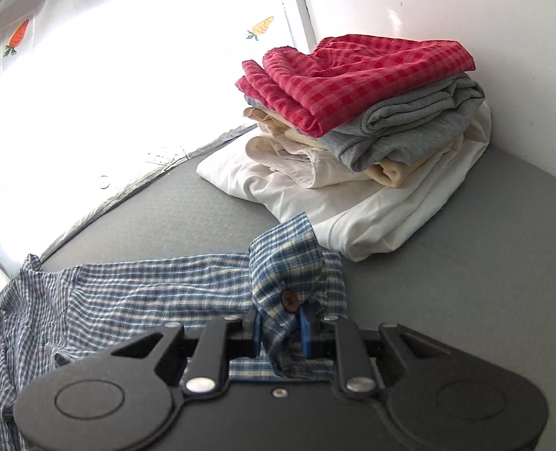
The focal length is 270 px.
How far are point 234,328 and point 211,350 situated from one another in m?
0.022

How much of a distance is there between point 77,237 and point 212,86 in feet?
1.344

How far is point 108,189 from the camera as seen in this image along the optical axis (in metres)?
0.483

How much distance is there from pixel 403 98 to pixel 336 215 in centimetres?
12.8

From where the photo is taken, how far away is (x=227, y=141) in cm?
53.7

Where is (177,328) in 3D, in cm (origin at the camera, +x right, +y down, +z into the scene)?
(-3.4, 3.5, 8.3)

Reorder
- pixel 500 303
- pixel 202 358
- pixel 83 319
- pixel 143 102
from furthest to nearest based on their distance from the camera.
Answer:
pixel 143 102
pixel 83 319
pixel 500 303
pixel 202 358

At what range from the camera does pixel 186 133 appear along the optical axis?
0.520 m

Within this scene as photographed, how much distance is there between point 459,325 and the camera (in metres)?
0.157

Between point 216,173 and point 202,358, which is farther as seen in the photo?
point 216,173

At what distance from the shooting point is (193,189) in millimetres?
423

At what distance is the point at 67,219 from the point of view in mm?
451

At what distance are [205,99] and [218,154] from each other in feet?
0.534

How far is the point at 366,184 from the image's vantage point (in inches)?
10.88

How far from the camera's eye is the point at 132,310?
25.9 cm

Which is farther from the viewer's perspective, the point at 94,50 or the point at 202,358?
the point at 94,50

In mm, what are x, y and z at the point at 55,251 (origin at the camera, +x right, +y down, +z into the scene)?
(-478, 47, 441)
